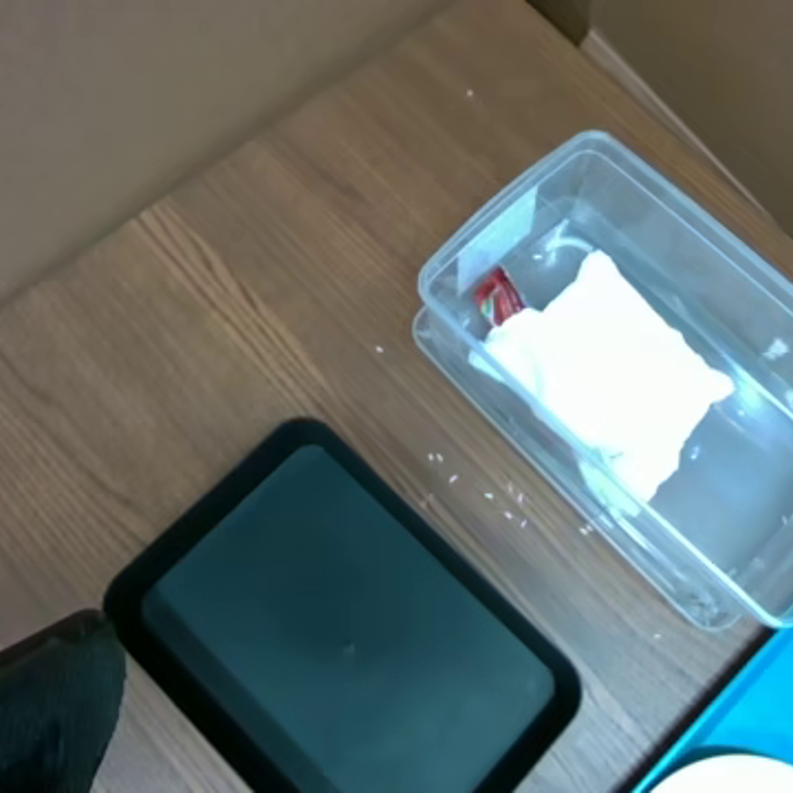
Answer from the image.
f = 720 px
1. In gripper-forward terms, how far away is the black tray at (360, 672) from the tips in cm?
27.8 cm
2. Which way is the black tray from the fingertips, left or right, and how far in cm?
Left 7.2 cm
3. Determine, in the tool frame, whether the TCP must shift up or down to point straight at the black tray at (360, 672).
Down
